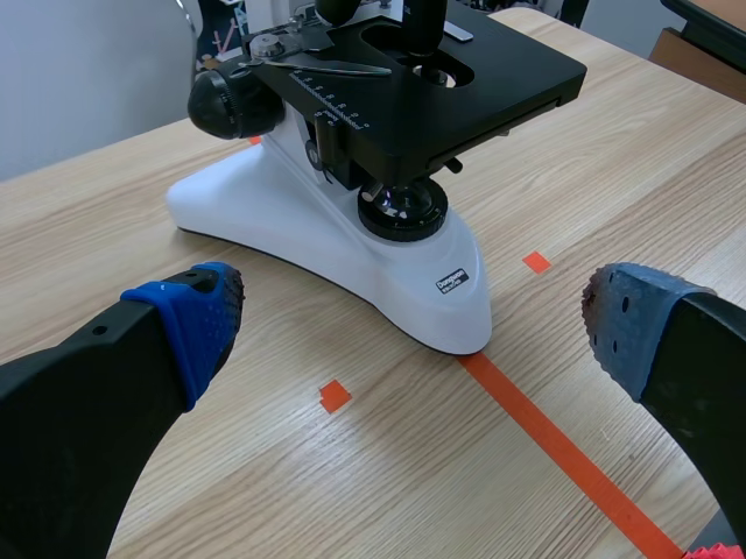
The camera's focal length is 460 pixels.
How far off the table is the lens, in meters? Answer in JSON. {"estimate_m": 0.305}
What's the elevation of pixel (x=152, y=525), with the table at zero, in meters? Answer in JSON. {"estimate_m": 0.000}
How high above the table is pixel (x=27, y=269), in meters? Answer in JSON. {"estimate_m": 0.000}
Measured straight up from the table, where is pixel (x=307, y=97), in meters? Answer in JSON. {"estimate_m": 0.182}
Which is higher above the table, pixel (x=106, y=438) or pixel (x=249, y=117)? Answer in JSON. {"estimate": "pixel (x=106, y=438)"}
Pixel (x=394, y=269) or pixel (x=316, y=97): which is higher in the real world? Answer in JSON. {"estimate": "pixel (x=316, y=97)"}
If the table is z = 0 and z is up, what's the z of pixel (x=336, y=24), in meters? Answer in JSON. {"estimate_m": 0.189}
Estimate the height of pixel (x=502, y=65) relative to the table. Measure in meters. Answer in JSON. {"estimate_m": 0.188}
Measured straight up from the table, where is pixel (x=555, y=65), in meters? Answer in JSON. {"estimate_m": 0.187}
